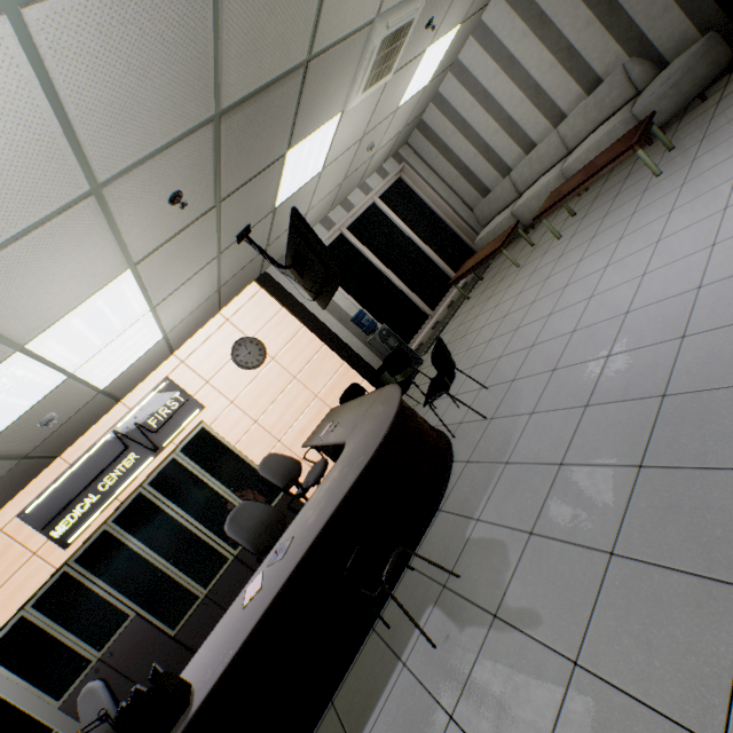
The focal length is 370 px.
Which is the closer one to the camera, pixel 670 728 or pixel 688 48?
pixel 670 728

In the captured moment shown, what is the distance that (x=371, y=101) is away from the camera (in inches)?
190

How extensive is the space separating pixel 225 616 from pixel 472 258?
708 cm

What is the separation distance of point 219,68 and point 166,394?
180 inches

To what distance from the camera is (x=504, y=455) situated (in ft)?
9.64

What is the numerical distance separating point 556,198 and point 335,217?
4062 mm

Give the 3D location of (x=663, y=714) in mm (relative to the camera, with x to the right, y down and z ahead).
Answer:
(1003, 1173, 1236)

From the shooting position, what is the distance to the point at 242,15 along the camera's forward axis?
2148mm

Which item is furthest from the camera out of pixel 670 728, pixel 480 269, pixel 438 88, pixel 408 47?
pixel 480 269

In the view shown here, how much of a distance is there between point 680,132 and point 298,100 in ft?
16.6

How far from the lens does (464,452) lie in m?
3.45

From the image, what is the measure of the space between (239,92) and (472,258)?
5.82 meters

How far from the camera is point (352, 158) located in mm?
5977

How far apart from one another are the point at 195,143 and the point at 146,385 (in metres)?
4.12

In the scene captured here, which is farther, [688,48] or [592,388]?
[688,48]

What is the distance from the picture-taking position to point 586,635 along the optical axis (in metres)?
1.58

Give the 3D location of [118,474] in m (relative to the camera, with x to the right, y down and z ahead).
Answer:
(-3.51, 1.53, 5.19)

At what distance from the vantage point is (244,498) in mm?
5254

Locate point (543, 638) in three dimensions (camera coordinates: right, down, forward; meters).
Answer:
(0.83, 1.27, 1.71)

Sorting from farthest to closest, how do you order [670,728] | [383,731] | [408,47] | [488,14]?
[488,14], [408,47], [383,731], [670,728]

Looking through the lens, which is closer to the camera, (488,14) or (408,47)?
(408,47)

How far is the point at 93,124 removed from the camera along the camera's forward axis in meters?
1.89

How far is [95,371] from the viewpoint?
4.00 metres
